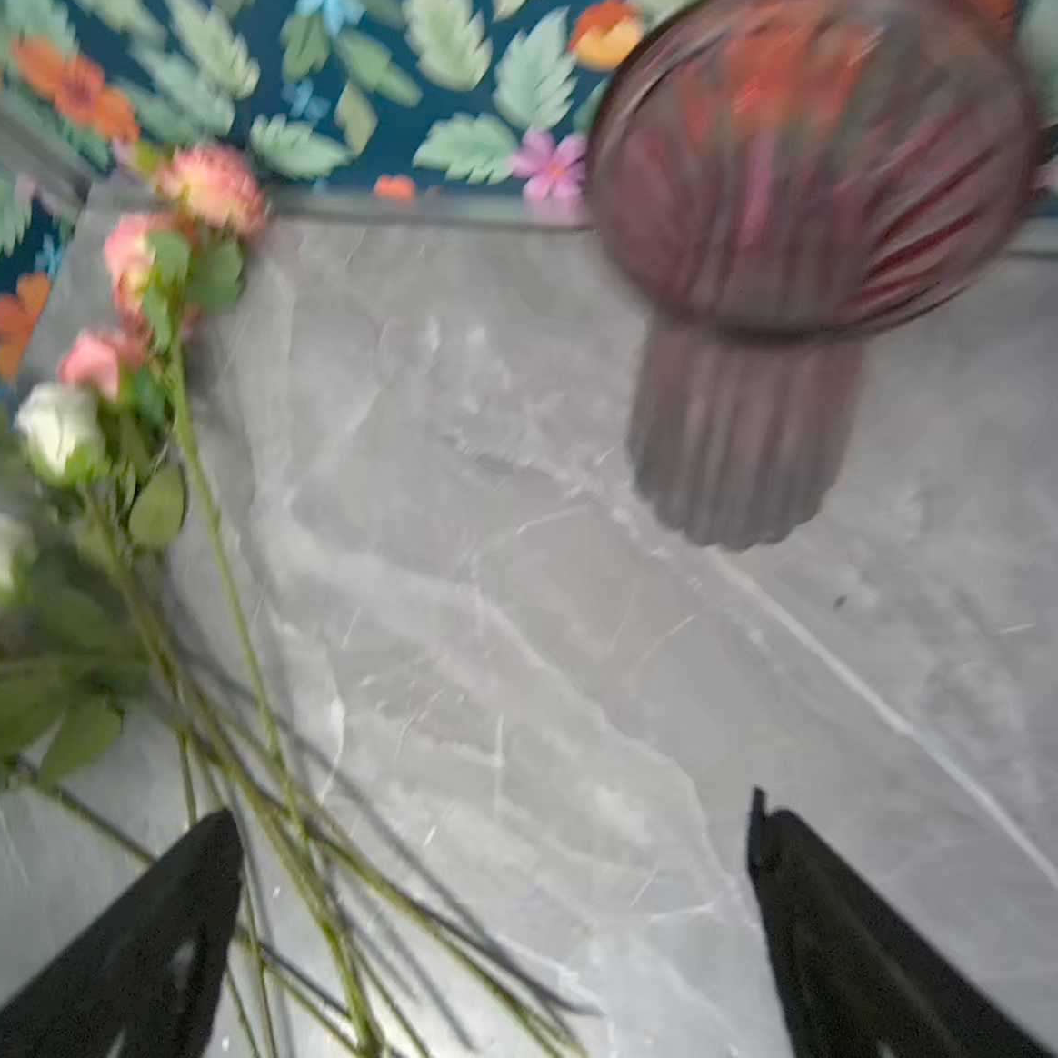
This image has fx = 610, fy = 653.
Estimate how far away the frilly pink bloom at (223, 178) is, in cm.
42.5
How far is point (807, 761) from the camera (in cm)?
29.2
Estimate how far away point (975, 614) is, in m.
0.289
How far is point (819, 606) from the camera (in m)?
0.307
